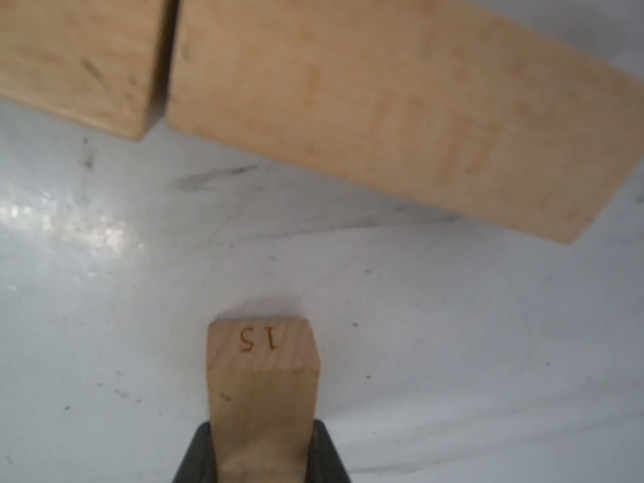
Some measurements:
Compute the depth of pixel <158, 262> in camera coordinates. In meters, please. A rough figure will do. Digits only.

0.07

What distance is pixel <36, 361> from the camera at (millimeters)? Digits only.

69

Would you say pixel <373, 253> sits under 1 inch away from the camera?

Nope.

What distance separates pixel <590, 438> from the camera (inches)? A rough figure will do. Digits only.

5

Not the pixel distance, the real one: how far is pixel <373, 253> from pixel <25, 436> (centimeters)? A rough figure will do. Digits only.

11

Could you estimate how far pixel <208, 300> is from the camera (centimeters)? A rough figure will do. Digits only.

7

